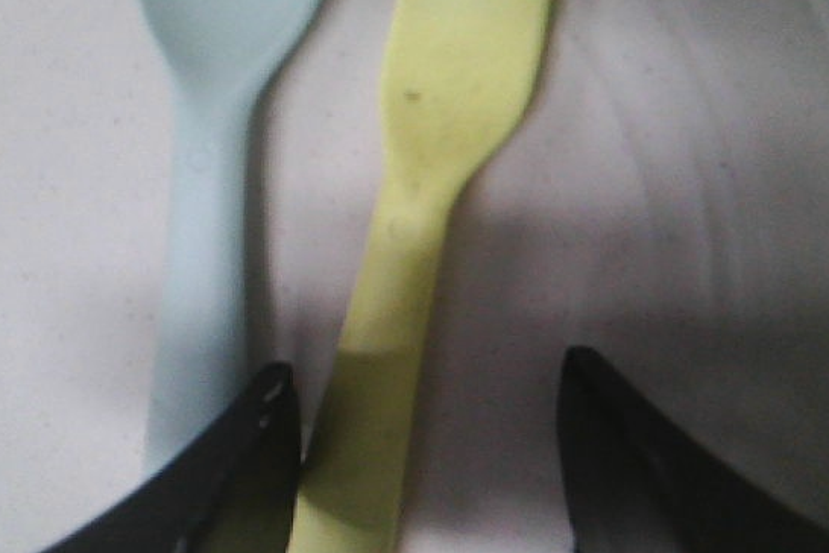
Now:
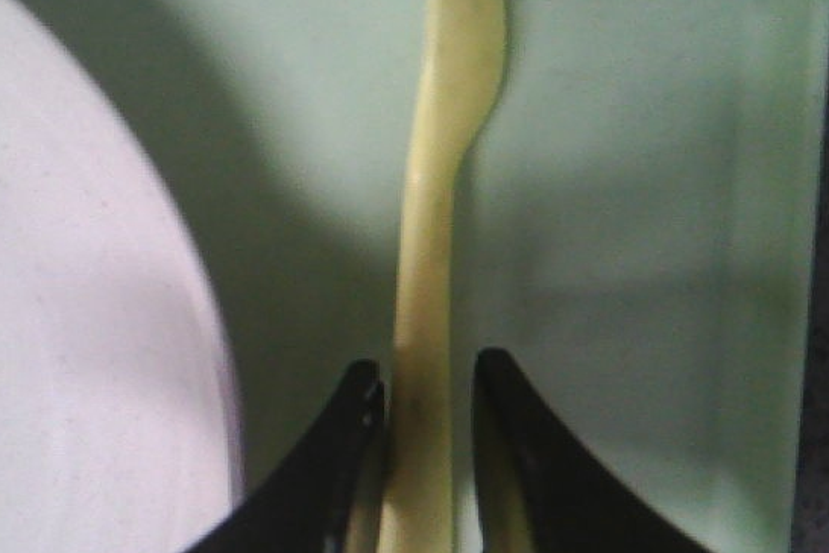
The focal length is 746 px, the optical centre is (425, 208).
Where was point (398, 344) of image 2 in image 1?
moved
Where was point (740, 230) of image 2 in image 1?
out of view
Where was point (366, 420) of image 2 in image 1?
on the gripper
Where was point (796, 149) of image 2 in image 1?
out of view
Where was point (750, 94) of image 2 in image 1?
out of view
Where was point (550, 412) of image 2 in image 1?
on the gripper
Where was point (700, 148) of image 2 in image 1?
out of view
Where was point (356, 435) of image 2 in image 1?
on the gripper
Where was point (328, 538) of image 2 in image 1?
on the gripper
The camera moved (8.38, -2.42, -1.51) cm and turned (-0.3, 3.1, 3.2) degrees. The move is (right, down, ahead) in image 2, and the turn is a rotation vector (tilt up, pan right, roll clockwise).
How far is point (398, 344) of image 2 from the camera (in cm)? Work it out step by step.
In image 1: it moved, so can't triangulate
Estimated depth ≈ 12.7 cm
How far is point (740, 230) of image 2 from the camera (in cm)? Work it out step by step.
In image 1: out of view, so can't triangulate
Estimated depth ≈ 13.1 cm
